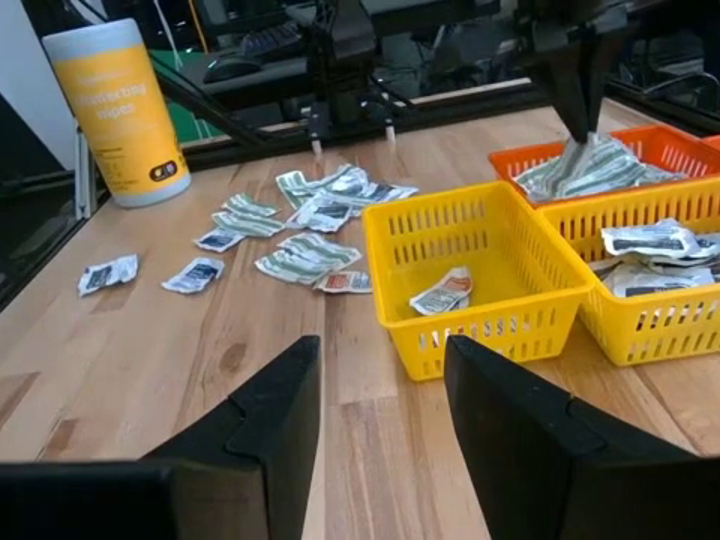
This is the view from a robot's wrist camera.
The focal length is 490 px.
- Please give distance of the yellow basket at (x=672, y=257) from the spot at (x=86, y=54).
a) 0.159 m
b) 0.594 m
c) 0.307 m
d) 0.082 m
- b
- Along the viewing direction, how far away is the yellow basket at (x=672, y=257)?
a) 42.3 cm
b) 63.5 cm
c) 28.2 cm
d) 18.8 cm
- c
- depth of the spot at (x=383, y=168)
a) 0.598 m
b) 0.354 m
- a
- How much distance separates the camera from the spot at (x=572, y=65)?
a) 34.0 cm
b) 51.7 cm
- a
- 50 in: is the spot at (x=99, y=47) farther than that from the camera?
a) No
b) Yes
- a
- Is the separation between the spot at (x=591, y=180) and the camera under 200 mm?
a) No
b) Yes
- a
